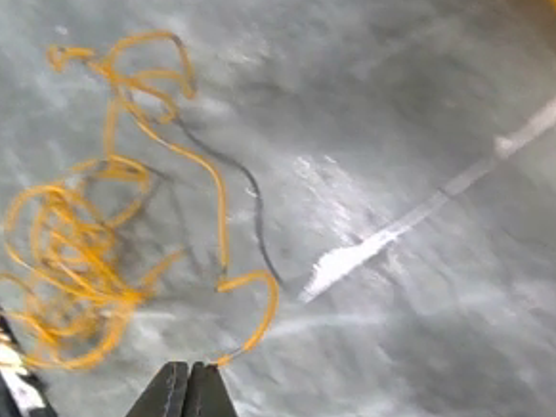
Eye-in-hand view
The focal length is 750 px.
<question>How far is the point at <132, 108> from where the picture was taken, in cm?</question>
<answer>24.7 centimeters</answer>
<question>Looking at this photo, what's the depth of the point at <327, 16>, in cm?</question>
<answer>22.1 centimeters</answer>
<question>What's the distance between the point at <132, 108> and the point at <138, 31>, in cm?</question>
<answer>2.4 centimeters</answer>
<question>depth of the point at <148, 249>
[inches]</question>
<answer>9.5 inches</answer>
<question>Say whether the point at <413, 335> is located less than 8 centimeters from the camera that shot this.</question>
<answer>no</answer>
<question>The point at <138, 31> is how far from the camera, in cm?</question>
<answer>24.7 centimeters</answer>
